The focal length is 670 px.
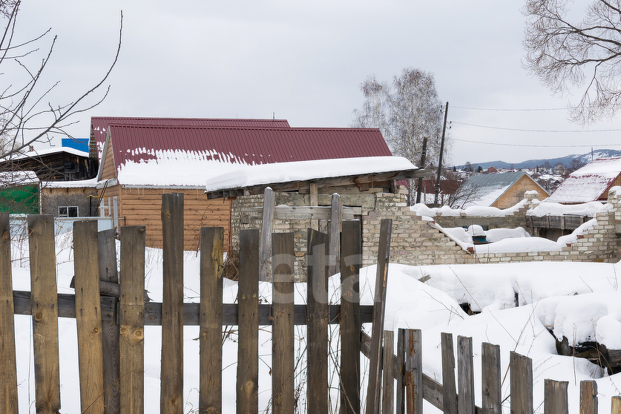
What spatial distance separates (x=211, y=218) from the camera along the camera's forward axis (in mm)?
19240

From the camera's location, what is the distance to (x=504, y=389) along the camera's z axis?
4.72 meters

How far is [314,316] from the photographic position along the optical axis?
3377mm

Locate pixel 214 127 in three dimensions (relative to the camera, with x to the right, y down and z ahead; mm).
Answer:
(-3441, -2856, 25246)

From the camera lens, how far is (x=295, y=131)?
23.9 m

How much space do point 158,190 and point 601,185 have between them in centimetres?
3218

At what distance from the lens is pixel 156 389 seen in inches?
184

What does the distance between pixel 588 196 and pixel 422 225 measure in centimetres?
3051

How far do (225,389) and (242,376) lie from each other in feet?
5.62

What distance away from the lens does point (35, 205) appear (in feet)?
74.9

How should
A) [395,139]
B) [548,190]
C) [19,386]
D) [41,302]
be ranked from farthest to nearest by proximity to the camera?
1. [548,190]
2. [395,139]
3. [19,386]
4. [41,302]

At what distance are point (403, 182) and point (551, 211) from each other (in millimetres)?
21004

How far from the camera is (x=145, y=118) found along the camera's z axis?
30.5 metres

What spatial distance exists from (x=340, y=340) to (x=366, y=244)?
12.6 m

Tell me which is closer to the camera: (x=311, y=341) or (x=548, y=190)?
(x=311, y=341)

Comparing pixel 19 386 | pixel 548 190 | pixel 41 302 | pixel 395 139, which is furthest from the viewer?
pixel 548 190

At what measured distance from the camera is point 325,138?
2398 centimetres

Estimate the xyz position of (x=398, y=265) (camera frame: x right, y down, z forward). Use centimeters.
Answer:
(140, 93, 1060)

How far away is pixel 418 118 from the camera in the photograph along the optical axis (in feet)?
128

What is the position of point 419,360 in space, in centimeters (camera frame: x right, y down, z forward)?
(52, 73, 310)

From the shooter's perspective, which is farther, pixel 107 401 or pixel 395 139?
pixel 395 139

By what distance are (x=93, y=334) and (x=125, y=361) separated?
7.6 inches

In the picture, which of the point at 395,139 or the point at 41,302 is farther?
the point at 395,139
